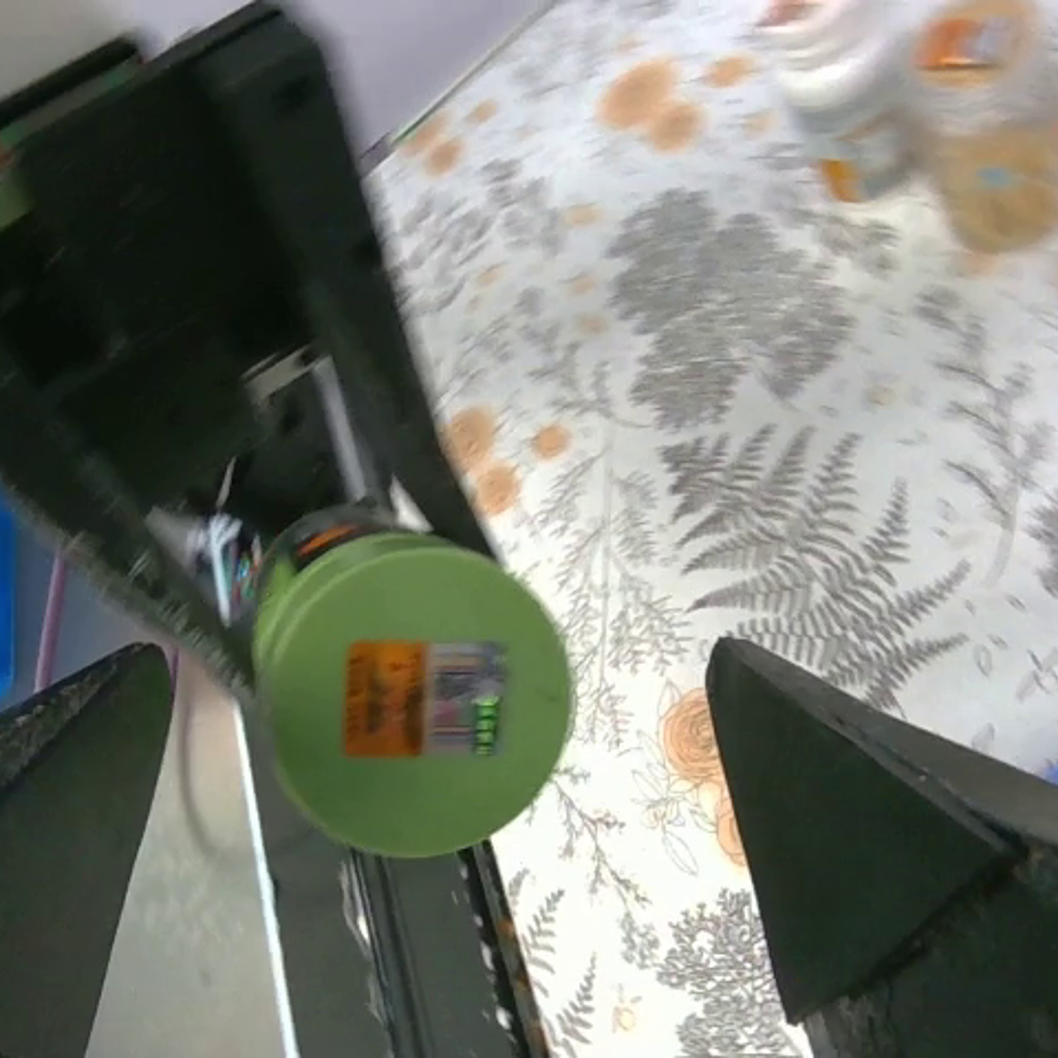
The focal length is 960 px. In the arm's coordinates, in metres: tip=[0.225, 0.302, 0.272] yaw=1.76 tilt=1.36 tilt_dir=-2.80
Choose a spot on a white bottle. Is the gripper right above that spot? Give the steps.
White bottle: at (851, 67)
Going straight down, the gripper lands at: (438, 656)
Offset right in the image ≈ 0.061 m
Offset up in the image ≈ 0.268 m
Image right, in the arm's axes = (cos(yaw), sin(yaw)) = (cos(1.76), sin(1.76)) = (-0.188, 0.982)
Image up, in the arm's axes = (-sin(yaw), cos(yaw)) = (-0.982, -0.188)
Move = offset right × image right + offset up × image up = 0.061 × (-0.188, 0.982) + 0.268 × (-0.982, -0.188) = (-0.275, 0.010) m
New position = tip + move = (0.225, 0.302) + (-0.275, 0.010) = (-0.050, 0.312) m
Length of the move = √((-0.275)² + 0.010²) = 0.275 m
Lined up (within 0.02 m)? 0.275 ≥ 0.02, so no
